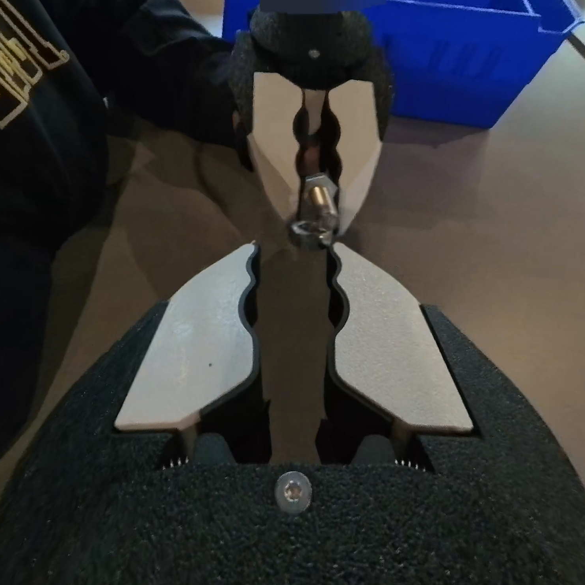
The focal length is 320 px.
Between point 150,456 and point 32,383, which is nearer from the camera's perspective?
point 150,456

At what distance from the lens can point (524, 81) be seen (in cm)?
27.2

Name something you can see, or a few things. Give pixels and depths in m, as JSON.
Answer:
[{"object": "nut", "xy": [309, 230], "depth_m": 0.136}]

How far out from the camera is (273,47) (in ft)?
0.552

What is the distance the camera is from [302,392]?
0.200 m

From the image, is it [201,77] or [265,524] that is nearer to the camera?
[265,524]

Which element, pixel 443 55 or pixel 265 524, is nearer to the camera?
pixel 265 524

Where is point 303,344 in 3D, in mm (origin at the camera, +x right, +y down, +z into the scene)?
(7, 33, 214)

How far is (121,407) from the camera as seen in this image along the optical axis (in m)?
0.066

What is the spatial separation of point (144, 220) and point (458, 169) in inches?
11.36

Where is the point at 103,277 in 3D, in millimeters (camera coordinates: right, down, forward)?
(-137, -12, 229)

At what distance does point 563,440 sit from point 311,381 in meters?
0.154

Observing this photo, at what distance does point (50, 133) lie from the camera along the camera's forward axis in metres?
0.197

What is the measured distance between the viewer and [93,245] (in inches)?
9.49

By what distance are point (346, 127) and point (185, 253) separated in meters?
0.147

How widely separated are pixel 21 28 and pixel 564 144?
47.1cm

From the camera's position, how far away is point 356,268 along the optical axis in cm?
10.7

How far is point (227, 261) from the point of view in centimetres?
11.1
